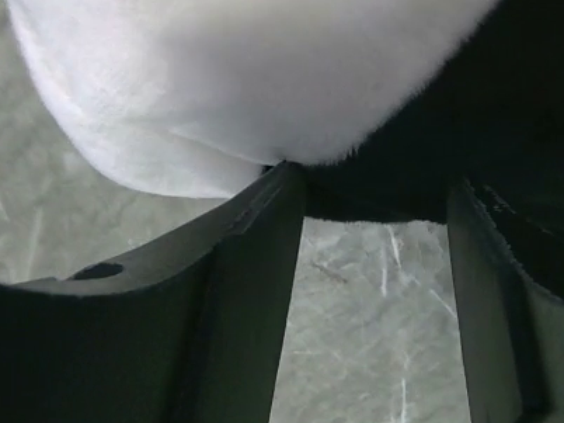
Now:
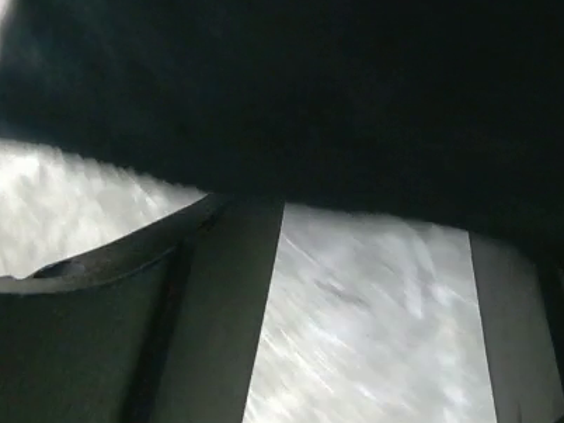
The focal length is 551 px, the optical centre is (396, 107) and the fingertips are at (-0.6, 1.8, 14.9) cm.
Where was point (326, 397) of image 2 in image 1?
[307, 359]
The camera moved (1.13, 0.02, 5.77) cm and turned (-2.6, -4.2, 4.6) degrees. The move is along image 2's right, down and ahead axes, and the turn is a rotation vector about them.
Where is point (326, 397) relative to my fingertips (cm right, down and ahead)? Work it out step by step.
Match in image 1: (307, 359)
Lens distortion: small
Corrected for the turn = (307, 359) rotated by (2.6, 4.2, -4.6) degrees = (368, 332)
Disparity in y = 332 − 397 = -65 px
Pixels from centre = 332 − 107 = 225 px
Depth = (focal length × move down − pixels from centre × move ahead) / disparity = (551 × 0.02 − 225 × 5.77) / (-65) = (11.02 − 1298.25) / (-65) = -1287.23 / (-65) = 19.8 cm
Right of the camera = (x − centre x) × depth / focal length = (326 − 396) × 19.8 / 551 = -2.5 cm
Down from the camera = (y − centre y) × depth / focal length = (397 − 107) × 19.8 / 551 = 10.4 cm
From the fingertips = (right, down, depth) − fingertips = (-2.5, 10.4, 19.8) − (-0.6, 1.8, 14.9) = (-1.9, 8.6, 4.9) cm
If I closed now, would that point be between the fingertips? no
